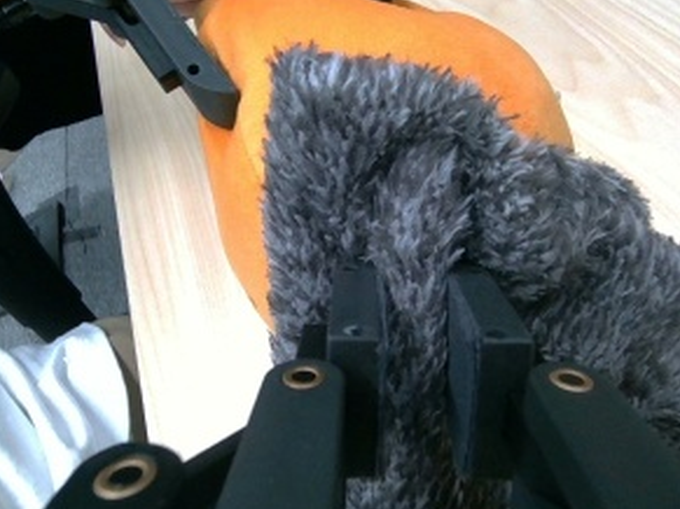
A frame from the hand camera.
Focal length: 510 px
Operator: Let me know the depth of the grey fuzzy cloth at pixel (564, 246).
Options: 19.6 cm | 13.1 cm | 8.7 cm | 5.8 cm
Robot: 8.7 cm
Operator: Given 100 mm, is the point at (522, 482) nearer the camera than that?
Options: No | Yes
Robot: Yes
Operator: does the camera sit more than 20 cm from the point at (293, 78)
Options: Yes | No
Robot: No
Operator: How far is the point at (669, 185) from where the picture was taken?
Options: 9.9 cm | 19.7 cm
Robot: 19.7 cm
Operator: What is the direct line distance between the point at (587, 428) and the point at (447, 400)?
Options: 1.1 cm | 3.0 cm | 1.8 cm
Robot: 3.0 cm
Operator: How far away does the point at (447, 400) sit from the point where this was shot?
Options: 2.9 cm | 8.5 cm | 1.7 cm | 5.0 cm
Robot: 8.5 cm
